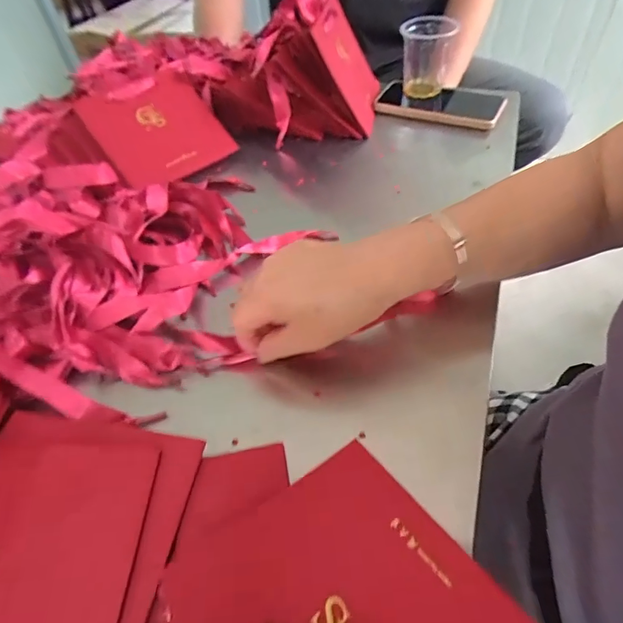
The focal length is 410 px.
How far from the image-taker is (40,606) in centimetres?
21.8

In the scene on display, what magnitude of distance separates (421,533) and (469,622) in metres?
0.04

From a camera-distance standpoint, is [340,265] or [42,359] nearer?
[340,265]

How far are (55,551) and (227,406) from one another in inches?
7.78

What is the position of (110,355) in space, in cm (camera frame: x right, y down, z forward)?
(-15.9, 3.5, 32.6)

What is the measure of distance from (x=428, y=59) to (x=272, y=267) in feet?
1.49

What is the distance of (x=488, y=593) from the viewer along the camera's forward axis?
220 mm

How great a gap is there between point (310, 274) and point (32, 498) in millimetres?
216

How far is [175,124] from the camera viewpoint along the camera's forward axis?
0.51m

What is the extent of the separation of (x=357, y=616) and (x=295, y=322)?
0.17 meters

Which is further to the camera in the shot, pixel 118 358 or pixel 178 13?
pixel 178 13

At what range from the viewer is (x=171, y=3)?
2.25 meters

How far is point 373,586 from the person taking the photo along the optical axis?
216mm

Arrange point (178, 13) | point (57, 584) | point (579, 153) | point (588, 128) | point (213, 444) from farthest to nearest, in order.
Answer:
1. point (178, 13)
2. point (588, 128)
3. point (213, 444)
4. point (579, 153)
5. point (57, 584)

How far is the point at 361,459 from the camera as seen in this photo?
26.8 centimetres

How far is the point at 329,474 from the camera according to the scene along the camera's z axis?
25.8 centimetres

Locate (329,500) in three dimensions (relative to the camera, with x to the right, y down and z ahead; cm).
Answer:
(1.1, 11.3, 24.7)

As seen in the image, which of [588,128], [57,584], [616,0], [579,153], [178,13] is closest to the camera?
[57,584]

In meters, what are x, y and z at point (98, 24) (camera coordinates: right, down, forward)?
(-1.082, -1.459, 2.097)

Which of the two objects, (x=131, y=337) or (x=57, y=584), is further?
(x=131, y=337)

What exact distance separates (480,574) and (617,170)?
0.858ft

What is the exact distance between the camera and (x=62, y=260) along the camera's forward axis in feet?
1.12

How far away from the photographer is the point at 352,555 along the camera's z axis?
22.7 centimetres
